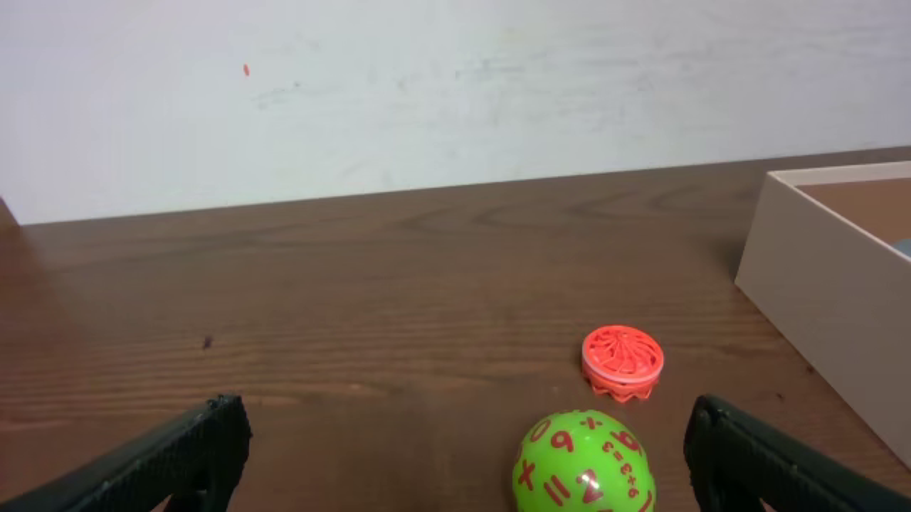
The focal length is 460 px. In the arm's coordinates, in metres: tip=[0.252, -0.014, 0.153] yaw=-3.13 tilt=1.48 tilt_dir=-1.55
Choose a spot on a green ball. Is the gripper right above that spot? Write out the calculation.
Green ball: pixel (580, 470)
Spot straight below the gripper: below the image
Gap right in the image ≈ 0.047 m
Gap up in the image ≈ 0.057 m
Image right, in the arm's axes = (cos(yaw), sin(yaw)) = (cos(-3.13), sin(-3.13)) = (-1.000, -0.012)
Image up, in the arm's axes = (-sin(yaw), cos(yaw)) = (0.012, -1.000)
Move = gap right * image right + gap up * image up = 0.047 * (-1.000, -0.012) + 0.057 * (0.012, -1.000) = (-0.046, -0.058) m
Target = tip + move = (0.252, -0.014) + (-0.046, -0.058) = (0.206, -0.072) m
Distance to move = sqrt((-0.046)^2 + (-0.058)^2) = 0.074 m
Lined up (within 0.02 m)? 0.074 >= 0.02, so no
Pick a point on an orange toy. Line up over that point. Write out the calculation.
Orange toy: pixel (621, 353)
Spot straight below the gripper: below the image
Gap right in the image ≈ 0.099 m
Gap up in the image ≈ 0.164 m
Image right, in the arm's axes = (cos(yaw), sin(yaw)) = (cos(-3.13), sin(-3.13)) = (-1.000, -0.012)
Image up, in the arm's axes = (-sin(yaw), cos(yaw)) = (0.012, -1.000)
Move = gap right * image right + gap up * image up = 0.099 * (-1.000, -0.012) + 0.164 * (0.012, -1.000) = (-0.097, -0.165) m
Target = tip + move = (0.252, -0.014) + (-0.097, -0.165) = (0.155, -0.179) m
Distance to move = sqrt((-0.097)^2 + (-0.165)^2) = 0.191 m
Lined up to begin with (within 0.02 m)? 0.191 >= 0.02, so no
